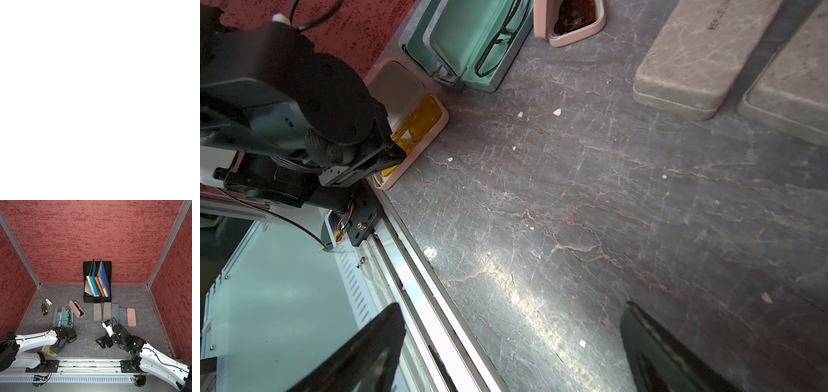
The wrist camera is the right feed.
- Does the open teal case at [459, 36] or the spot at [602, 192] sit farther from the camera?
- The open teal case at [459, 36].
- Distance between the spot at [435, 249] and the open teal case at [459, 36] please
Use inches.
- 10.9 in.
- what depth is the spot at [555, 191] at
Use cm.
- 23.1 cm.
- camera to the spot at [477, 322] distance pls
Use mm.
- 230 mm.
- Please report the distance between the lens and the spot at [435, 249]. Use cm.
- 28.3 cm.
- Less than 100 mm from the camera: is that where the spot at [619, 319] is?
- No.
